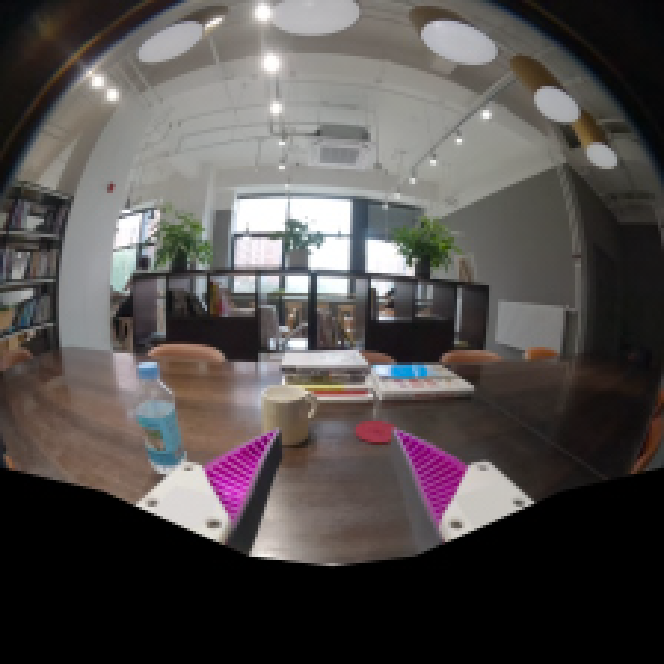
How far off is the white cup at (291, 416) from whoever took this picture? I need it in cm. 42.3 centimetres
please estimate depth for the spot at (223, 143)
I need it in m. 3.675 metres
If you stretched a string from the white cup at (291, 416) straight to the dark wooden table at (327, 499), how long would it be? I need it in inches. 6.5 inches
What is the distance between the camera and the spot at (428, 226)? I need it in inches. 71.1 inches
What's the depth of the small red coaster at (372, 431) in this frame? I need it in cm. 48.1 centimetres
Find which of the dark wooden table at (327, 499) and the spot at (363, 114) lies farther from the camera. the spot at (363, 114)
